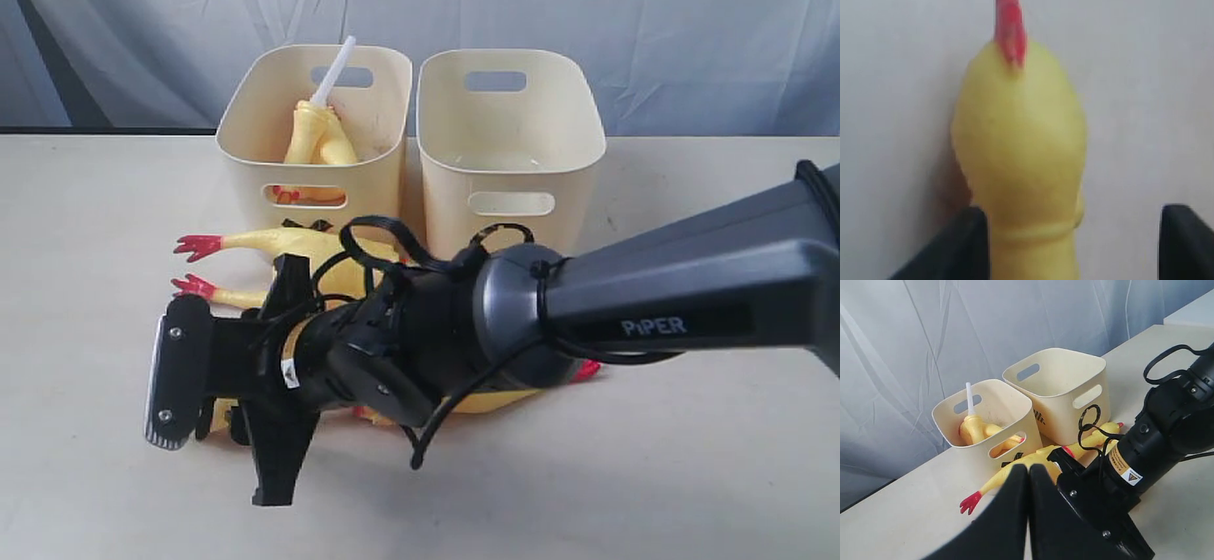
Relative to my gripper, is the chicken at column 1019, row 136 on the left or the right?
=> left
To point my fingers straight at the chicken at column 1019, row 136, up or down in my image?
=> up
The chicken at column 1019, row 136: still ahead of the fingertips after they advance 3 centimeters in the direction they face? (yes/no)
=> no
